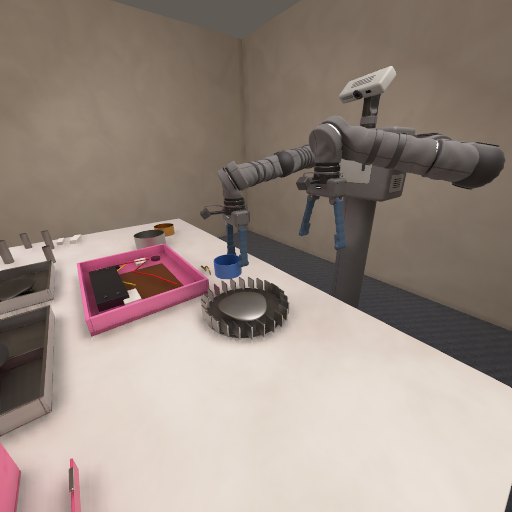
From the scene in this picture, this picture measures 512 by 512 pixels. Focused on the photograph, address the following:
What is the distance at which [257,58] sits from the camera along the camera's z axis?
2.992 meters

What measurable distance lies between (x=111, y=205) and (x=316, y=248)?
8.273 ft

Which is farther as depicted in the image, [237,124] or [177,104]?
[237,124]

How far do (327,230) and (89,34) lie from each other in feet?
10.087

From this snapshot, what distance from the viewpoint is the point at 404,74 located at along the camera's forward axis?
1.847 m

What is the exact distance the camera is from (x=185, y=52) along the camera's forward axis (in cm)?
278.6

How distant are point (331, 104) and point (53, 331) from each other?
276.1 centimetres

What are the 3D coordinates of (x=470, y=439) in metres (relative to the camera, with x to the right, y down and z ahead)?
(0.403, 0.345, 0.448)

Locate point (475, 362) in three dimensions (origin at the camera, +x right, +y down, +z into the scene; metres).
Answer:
(1.365, 0.662, 1.483)

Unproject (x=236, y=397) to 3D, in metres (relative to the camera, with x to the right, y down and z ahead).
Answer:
(-0.044, 0.318, 0.535)

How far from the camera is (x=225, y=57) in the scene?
10.066ft

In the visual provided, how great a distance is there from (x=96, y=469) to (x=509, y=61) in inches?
101.22

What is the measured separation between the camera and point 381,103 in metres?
2.023

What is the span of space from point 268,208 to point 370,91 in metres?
2.693

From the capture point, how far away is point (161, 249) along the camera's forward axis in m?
1.290

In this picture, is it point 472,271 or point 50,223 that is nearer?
point 472,271

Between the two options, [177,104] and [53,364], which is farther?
[177,104]

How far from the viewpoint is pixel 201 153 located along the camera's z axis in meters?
3.255

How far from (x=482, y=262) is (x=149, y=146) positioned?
11.239ft

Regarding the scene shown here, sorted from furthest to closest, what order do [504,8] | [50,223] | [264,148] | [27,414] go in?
[264,148] > [50,223] > [504,8] > [27,414]

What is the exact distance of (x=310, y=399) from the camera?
1.730 ft

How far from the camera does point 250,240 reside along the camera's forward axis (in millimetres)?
3650

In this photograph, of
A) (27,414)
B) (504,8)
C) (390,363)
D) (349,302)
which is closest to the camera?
(27,414)
